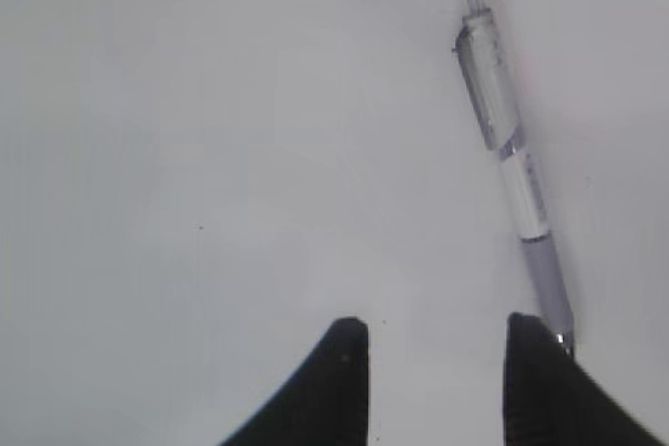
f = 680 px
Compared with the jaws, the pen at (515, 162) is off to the right.
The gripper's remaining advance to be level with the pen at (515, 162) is 13 cm.
